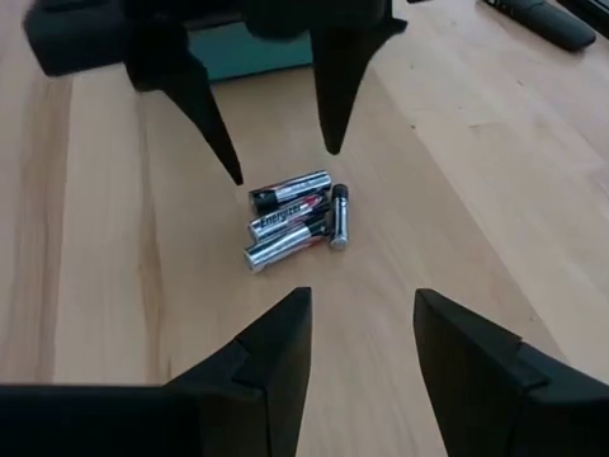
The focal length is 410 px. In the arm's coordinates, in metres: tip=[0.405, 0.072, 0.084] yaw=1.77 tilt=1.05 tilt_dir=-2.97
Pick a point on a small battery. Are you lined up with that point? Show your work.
Small battery: pixel (272, 196)
Going straight down, the gripper lands at: (340, 408)
Error right in the picture: about -0.039 m
Error up in the picture: about 0.113 m
Picture right, in the arm's axes = (cos(yaw), sin(yaw)) = (cos(1.77), sin(1.77)) = (-0.198, 0.980)
Picture up, in the arm's axes = (-sin(yaw), cos(yaw)) = (-0.980, -0.198)
Move = error right * picture right + error up * picture up = -0.039 * (-0.198, 0.980) + 0.113 * (-0.980, -0.198) = (-0.103, -0.061) m
Target = tip + move = (0.405, 0.072) + (-0.103, -0.061) = (0.302, 0.011) m
Length of the move = sqrt((-0.103)^2 + (-0.061)^2) = 0.120 m
Lined up (within 0.02 m)? 0.120 >= 0.02, so no
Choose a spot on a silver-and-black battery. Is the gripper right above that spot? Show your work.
Silver-and-black battery: pixel (340, 239)
Going straight down, the gripper lands at: (340, 408)
Error right in the picture: about 0.001 m
Error up in the picture: about 0.089 m
Picture right, in the arm's axes = (cos(yaw), sin(yaw)) = (cos(1.77), sin(1.77)) = (-0.198, 0.980)
Picture up, in the arm's axes = (-sin(yaw), cos(yaw)) = (-0.980, -0.198)
Move = error right * picture right + error up * picture up = 0.001 * (-0.198, 0.980) + 0.089 * (-0.980, -0.198) = (-0.087, -0.017) m
Target = tip + move = (0.405, 0.072) + (-0.087, -0.017) = (0.318, 0.055) m
Length of the move = sqrt((-0.087)^2 + (-0.017)^2) = 0.089 m
Lined up (within 0.02 m)? 0.089 >= 0.02, so no
